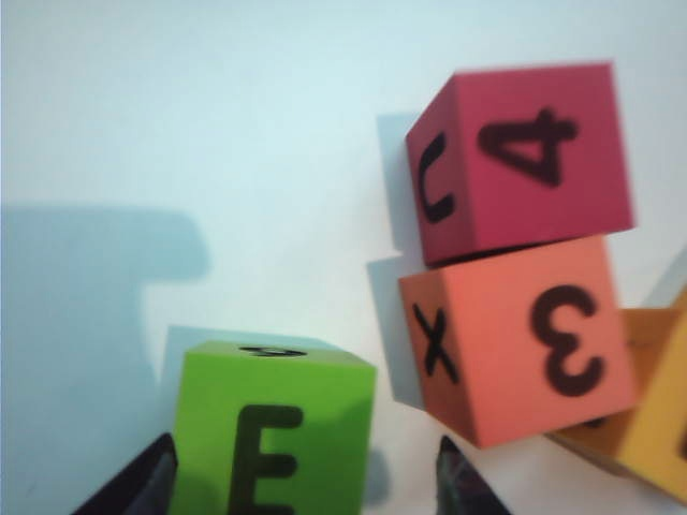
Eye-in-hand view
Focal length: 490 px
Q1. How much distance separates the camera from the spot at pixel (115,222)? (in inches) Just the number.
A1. 6.6

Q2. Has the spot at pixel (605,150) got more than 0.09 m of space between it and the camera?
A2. yes

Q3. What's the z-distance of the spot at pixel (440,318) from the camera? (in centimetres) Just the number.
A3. 14.5

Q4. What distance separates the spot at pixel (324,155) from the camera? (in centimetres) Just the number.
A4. 18.3

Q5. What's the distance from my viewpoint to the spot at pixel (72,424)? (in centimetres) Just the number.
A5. 16.3

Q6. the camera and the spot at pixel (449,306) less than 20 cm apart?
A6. yes

